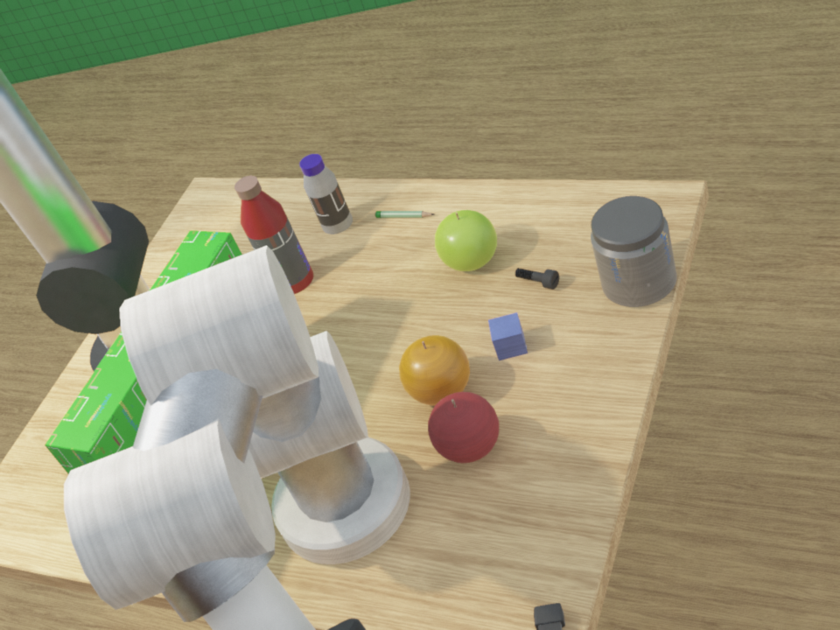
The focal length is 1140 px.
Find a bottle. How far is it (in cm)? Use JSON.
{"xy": [325, 195], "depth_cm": 148.7}
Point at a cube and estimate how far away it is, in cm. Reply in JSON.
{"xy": [507, 336], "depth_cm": 126.4}
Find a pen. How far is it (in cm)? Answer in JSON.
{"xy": [402, 213], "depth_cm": 150.9}
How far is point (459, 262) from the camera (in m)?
1.37
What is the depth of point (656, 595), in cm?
199.5
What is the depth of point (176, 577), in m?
0.81
